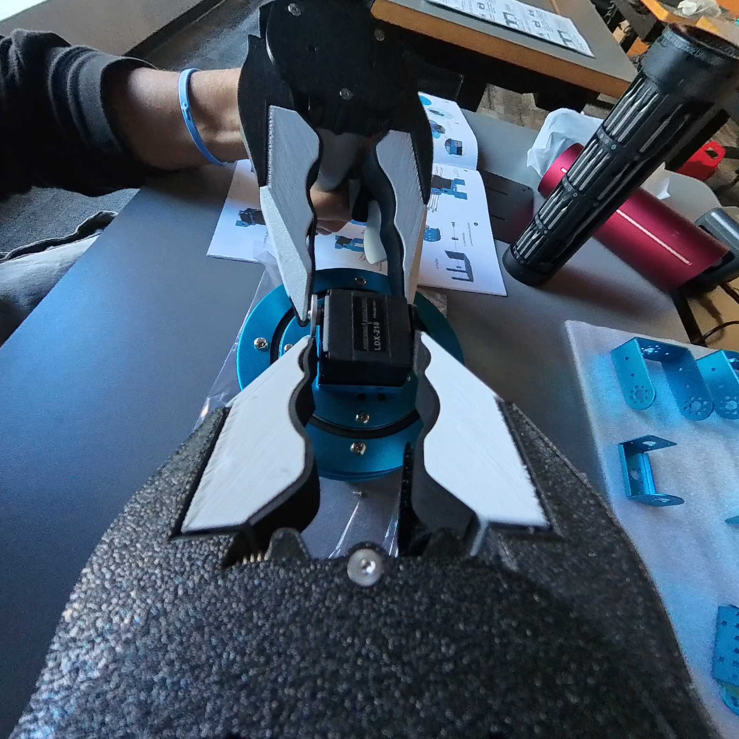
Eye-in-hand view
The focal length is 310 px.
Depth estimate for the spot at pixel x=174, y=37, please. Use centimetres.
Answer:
198 cm
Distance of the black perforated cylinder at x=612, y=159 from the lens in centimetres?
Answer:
23 cm
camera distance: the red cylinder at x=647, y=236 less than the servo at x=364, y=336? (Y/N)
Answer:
N
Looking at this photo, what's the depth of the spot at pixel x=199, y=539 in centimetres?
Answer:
6 cm
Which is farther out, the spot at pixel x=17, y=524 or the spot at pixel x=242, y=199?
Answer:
the spot at pixel x=242, y=199
